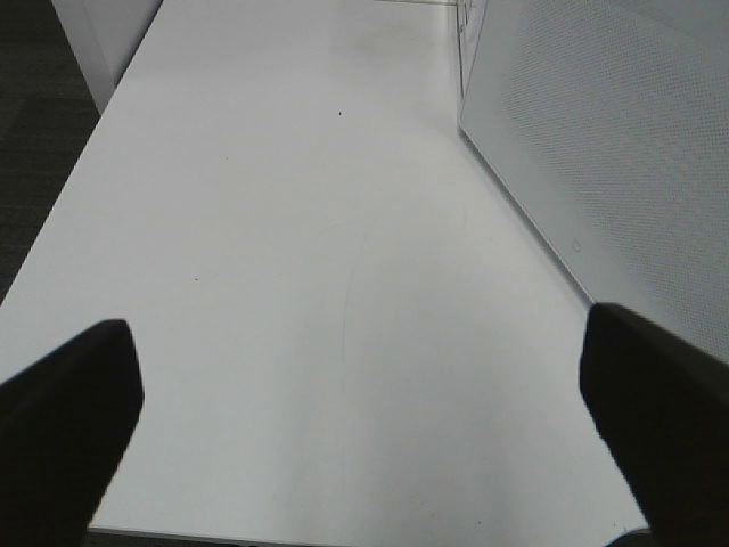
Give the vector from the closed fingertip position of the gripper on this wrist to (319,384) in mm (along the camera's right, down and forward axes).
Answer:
(-29, 61, 262)

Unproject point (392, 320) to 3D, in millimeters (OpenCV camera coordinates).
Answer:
(22, 53, 415)

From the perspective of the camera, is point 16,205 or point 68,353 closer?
point 68,353

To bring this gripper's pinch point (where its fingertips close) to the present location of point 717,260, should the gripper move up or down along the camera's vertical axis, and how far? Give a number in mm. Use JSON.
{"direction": "up", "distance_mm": 25}

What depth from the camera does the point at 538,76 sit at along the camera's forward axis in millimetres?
404

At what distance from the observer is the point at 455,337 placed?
0.408m

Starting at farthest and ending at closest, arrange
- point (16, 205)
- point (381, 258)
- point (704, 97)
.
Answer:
point (16, 205)
point (381, 258)
point (704, 97)

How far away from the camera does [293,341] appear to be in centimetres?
40.2

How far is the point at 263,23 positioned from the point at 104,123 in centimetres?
22.3

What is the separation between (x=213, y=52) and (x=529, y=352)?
45.2cm

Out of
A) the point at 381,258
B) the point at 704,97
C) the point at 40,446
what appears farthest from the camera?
the point at 381,258

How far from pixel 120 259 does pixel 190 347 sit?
10.1cm

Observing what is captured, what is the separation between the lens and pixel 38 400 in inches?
3.42

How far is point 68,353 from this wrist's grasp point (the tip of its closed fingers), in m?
0.057

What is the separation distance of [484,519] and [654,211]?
207 mm

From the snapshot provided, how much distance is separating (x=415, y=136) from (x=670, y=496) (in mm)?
469

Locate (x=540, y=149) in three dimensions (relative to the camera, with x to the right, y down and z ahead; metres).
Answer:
(0.134, -0.074, 0.425)

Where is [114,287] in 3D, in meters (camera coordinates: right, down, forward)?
(-0.186, 0.029, 0.424)

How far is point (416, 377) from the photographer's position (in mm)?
388

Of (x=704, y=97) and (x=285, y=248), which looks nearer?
(x=704, y=97)

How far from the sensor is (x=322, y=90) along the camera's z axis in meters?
0.578

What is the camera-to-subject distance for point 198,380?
1.251 feet

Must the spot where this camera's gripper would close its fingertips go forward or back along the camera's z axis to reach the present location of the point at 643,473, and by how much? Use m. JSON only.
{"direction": "back", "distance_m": 0.018}

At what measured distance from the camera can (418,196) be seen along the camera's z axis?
1.615 ft

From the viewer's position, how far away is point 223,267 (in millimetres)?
439

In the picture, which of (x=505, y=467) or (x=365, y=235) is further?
(x=365, y=235)
